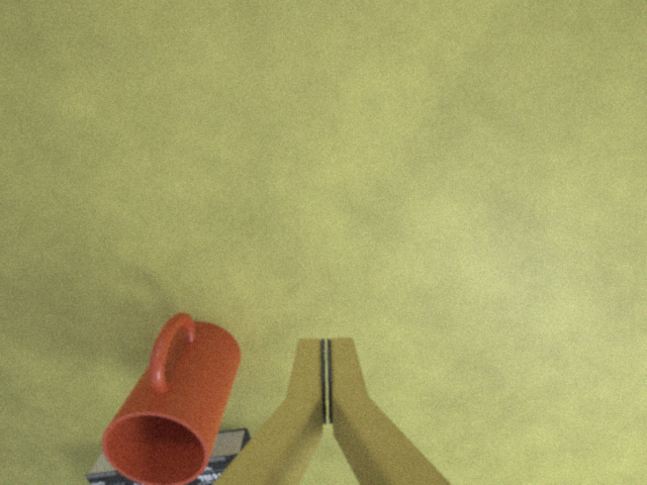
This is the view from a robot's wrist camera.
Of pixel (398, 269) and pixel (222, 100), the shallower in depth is pixel (222, 100).
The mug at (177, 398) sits 24.2 cm from the camera.
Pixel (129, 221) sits 28.7 cm from the camera.
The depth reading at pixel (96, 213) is 28.5 cm.
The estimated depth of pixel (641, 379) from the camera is 34.8 cm.
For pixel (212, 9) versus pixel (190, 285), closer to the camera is pixel (212, 9).
